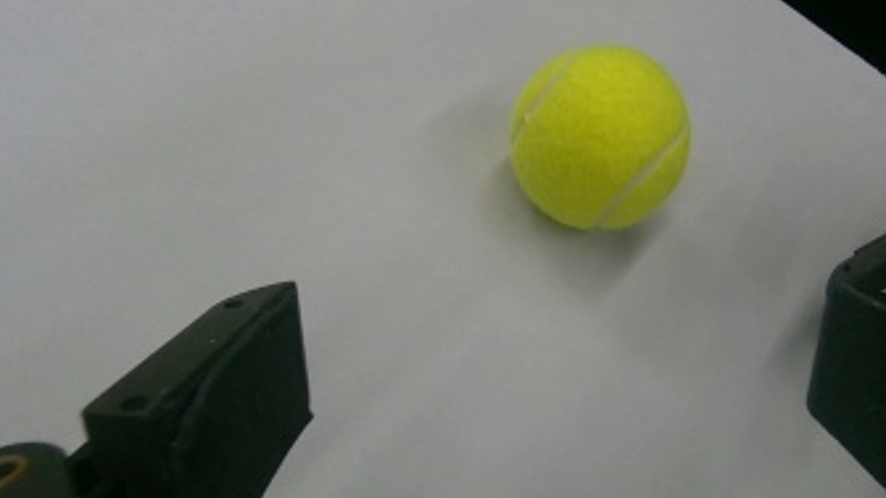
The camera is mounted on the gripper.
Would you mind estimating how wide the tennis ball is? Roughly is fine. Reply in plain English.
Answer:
Somewhere near 6 centimeters.
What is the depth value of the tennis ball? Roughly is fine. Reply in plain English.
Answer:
That's 18 centimeters.
